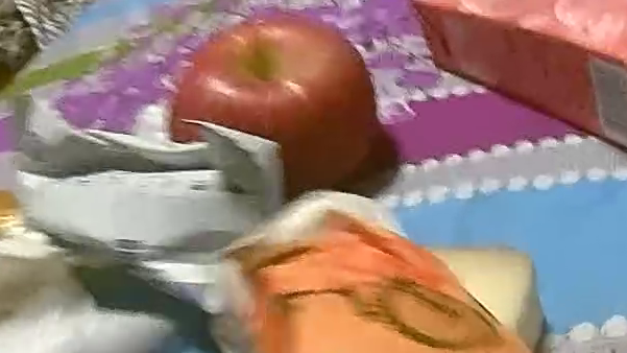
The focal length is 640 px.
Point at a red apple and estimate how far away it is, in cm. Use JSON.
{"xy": [278, 84], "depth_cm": 18.6}
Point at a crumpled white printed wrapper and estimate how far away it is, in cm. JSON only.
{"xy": [148, 188], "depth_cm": 17.1}
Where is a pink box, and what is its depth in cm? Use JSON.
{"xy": [577, 41], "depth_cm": 17.7}
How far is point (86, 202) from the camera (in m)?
0.183
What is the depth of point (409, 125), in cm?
23.4
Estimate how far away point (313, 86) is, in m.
0.184
